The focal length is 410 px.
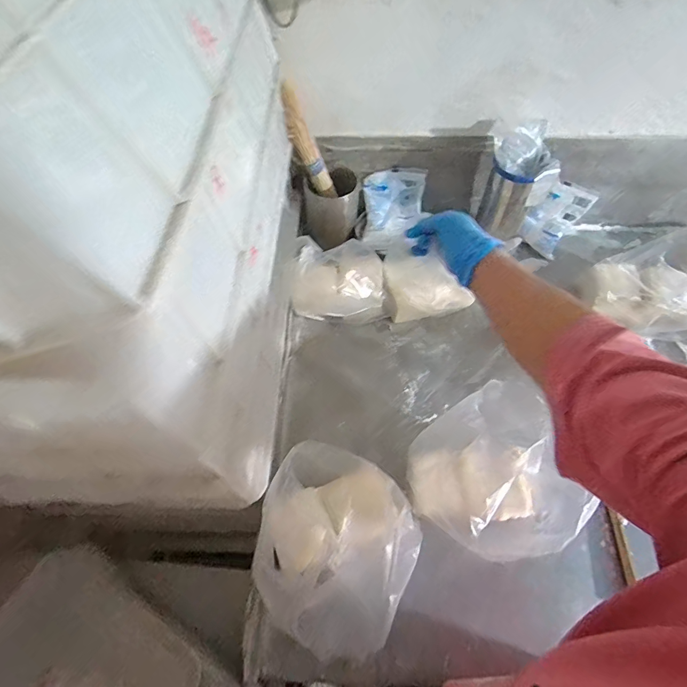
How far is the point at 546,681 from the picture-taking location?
22.8cm

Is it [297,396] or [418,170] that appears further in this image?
[418,170]

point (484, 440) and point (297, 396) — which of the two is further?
point (297, 396)

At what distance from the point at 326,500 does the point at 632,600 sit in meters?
0.352

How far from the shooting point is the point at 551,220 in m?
0.842

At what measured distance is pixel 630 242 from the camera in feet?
2.994

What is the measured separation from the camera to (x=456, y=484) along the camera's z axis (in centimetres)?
51.3

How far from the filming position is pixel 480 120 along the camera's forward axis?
2.409ft

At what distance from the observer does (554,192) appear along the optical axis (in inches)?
32.20

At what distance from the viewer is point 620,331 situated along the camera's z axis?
358 millimetres

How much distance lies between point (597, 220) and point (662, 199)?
0.122 meters

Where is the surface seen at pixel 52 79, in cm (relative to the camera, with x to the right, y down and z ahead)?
(-12.1, -11.0, 16.8)

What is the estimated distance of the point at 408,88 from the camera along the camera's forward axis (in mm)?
683

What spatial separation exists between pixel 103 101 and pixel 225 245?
6.55 inches

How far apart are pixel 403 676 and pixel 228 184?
1.933 feet

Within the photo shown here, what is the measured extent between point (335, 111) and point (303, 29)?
13.7 cm

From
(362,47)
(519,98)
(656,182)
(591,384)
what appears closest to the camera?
(591,384)

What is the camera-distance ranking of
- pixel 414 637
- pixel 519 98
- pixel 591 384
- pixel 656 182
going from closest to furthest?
pixel 591 384 → pixel 414 637 → pixel 519 98 → pixel 656 182

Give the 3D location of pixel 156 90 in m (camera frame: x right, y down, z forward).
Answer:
(-0.108, -0.145, 0.232)

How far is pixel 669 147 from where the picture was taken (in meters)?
0.745

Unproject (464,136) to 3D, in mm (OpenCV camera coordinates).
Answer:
(225, -387, 759)

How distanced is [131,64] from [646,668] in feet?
1.322

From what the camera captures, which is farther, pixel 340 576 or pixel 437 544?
pixel 437 544
